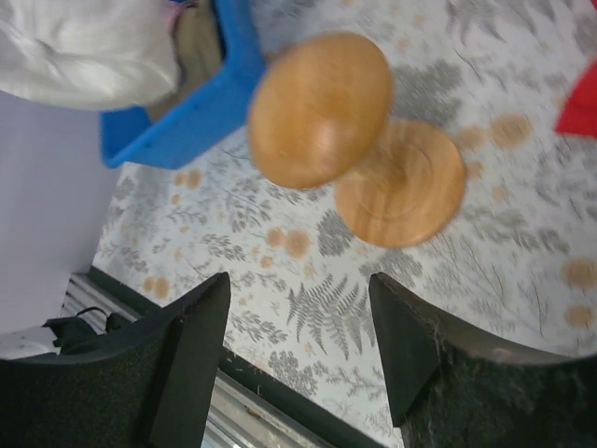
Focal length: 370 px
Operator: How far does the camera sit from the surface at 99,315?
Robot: Close to 72.9cm.
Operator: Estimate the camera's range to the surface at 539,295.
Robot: About 34.7cm.
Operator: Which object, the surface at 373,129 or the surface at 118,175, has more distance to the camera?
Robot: The surface at 118,175 is deeper.
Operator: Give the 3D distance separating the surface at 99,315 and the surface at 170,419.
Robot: I'd say 76.0cm.
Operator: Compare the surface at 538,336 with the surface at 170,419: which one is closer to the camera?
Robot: It looks like the surface at 170,419 is nearer.
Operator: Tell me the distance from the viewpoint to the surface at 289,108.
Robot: The surface at 289,108 sits about 24.9cm away.
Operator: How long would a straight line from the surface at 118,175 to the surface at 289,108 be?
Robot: They're about 68.0cm apart.
